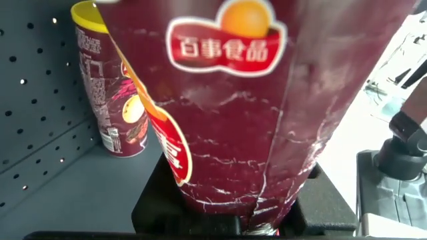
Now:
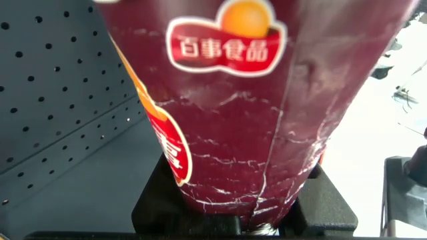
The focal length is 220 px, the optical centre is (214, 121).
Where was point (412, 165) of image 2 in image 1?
[381, 158]
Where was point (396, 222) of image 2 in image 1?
[369, 215]
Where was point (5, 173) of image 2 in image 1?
out of view
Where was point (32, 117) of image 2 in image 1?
out of view
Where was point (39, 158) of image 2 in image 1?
out of view
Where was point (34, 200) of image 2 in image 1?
out of view
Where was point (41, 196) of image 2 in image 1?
out of view
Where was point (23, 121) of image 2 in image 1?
out of view
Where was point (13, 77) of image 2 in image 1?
out of view
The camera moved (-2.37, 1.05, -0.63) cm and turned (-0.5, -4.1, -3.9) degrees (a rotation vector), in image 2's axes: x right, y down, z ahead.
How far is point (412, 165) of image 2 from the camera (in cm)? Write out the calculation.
In image 1: (381, 158)
Lens distortion: small
Corrected for the turn = (381, 158) rotated by (0.5, 4.1, 3.9) degrees = (404, 171)
Shift in x = 404 - 412 = -8 px, too small to triangulate
Depth ≈ 45.0 cm
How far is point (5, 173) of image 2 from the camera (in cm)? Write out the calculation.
In image 1: out of view, so can't triangulate
Depth ≈ 22.4 cm
